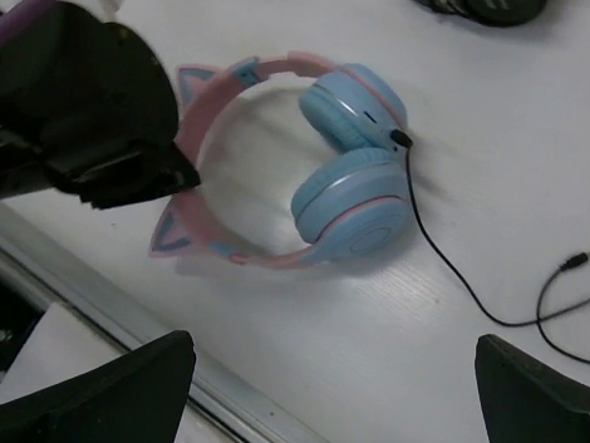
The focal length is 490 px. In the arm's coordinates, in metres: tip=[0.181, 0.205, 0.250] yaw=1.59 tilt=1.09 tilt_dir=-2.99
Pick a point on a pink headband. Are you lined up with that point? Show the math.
Pink headband: at (187, 213)
Going straight down, the gripper lands at: (421, 366)
Gap right in the picture ≈ -0.176 m
Gap up in the picture ≈ 0.119 m
Picture right, in the arm's axes = (cos(yaw), sin(yaw)) = (cos(1.59), sin(1.59)) = (-0.019, 1.000)
Picture up, in the arm's axes = (-sin(yaw), cos(yaw)) = (-1.000, -0.019)
Move = gap right · picture right + gap up · picture up = -0.176 · (-0.019, 1.000) + 0.119 · (-1.000, -0.019) = (-0.116, -0.178) m
New position = tip + move = (0.181, 0.205) + (-0.116, -0.178) = (0.065, 0.027) m
Distance to move = √((-0.116)² + (-0.178)²) = 0.212 m
Lined up (within 0.02 m)? 0.212 ≥ 0.02, so no
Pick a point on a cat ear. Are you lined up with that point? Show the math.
Cat ear: at (191, 77)
Going straight down, the gripper lands at: (421, 366)
Gap right in the picture ≈ -0.181 m
Gap up in the picture ≈ 0.242 m
Picture right, in the arm's axes = (cos(yaw), sin(yaw)) = (cos(1.59), sin(1.59)) = (-0.019, 1.000)
Picture up, in the arm's axes = (-sin(yaw), cos(yaw)) = (-1.000, -0.019)
Move = gap right · picture right + gap up · picture up = -0.181 · (-0.019, 1.000) + 0.242 · (-1.000, -0.019) = (-0.239, -0.186) m
New position = tip + move = (0.181, 0.205) + (-0.239, -0.186) = (-0.058, 0.019) m
Distance to move = √((-0.239)² + (-0.186)²) = 0.303 m
Lined up (within 0.02 m)? 0.303 ≥ 0.02, so no
